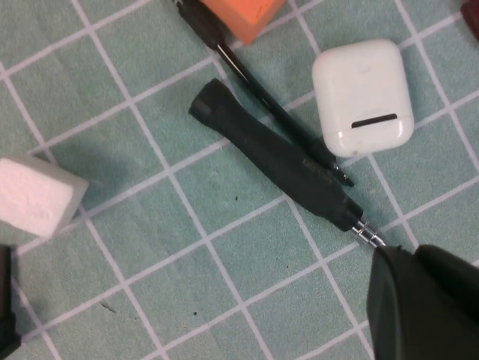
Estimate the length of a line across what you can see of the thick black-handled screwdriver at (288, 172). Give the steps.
True size ≈ 2.1 cm
Endpoints: (277, 186), (305, 153)
Apparent size = √((305 - 277)² + (186 - 153)²) = 43 px
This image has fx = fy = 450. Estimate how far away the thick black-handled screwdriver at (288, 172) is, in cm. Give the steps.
Distance from the camera = focal length · true size / apparent size = 450 · 2.1 / 43 = 22.0 cm
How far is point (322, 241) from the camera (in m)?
0.239
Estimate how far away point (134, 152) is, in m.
0.232
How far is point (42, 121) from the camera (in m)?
0.230
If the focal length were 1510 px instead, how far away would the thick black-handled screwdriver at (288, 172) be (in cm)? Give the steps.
Distance from the camera = focal length · true size / apparent size = 1510 · 2.1 / 43 = 73.7 cm
